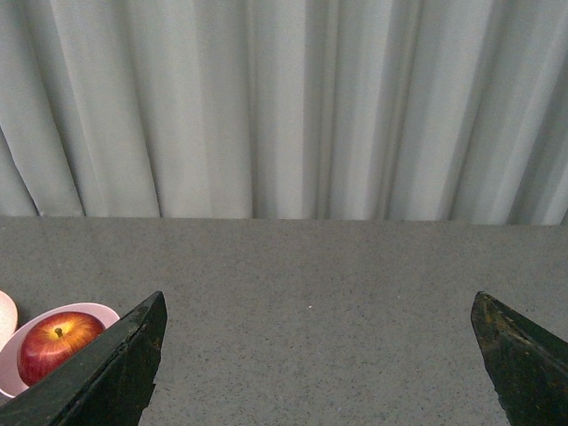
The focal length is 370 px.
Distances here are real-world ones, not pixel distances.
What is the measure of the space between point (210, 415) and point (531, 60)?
66.2 centimetres

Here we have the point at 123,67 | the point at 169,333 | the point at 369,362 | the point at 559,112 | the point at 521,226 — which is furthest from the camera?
the point at 521,226

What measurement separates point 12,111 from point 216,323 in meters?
0.468

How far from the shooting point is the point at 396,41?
1.849 feet

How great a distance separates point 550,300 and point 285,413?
16.09 inches

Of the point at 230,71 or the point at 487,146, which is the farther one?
the point at 487,146

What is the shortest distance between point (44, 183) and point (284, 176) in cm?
43.1

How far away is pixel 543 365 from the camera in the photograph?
0.075 metres

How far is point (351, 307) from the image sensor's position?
0.502m

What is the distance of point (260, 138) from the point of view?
2.146ft

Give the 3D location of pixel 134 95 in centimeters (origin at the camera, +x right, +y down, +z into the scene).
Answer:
(-24.1, -19.0, 59.7)

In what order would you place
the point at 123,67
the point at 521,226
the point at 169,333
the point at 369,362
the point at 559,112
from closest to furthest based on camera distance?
the point at 369,362 → the point at 169,333 → the point at 123,67 → the point at 559,112 → the point at 521,226

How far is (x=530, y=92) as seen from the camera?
58.6cm

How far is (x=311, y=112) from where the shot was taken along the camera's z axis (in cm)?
61.7

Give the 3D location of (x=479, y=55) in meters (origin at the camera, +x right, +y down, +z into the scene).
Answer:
(0.293, -0.236, 0.559)

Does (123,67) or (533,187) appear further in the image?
(533,187)

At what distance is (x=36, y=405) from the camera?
6.1 cm

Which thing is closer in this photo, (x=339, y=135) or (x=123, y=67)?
(x=123, y=67)

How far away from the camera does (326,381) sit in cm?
40.5

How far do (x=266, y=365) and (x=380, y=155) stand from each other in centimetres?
40.8

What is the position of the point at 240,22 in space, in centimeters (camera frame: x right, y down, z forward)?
(-6.5, -28.2, 55.2)

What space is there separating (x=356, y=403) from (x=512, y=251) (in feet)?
1.335

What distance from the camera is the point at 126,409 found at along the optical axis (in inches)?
3.09
